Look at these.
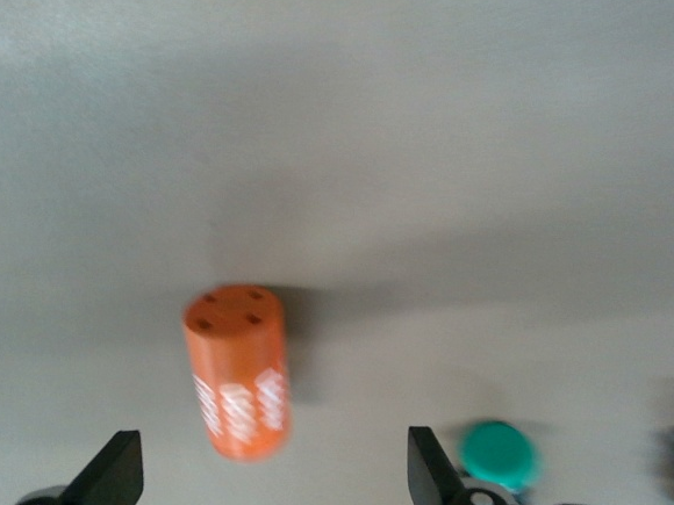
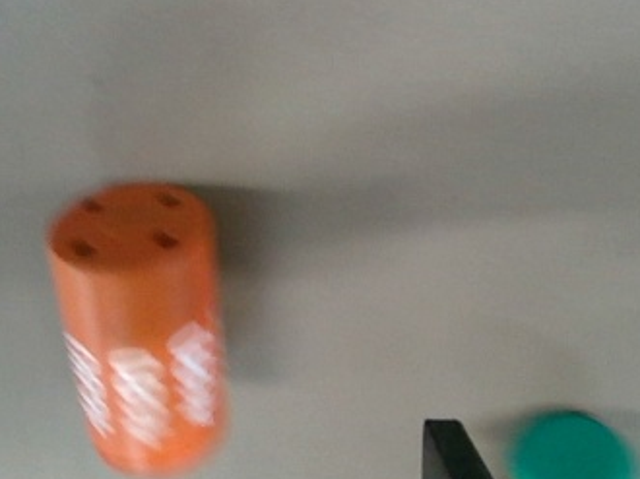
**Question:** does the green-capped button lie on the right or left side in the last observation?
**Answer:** right

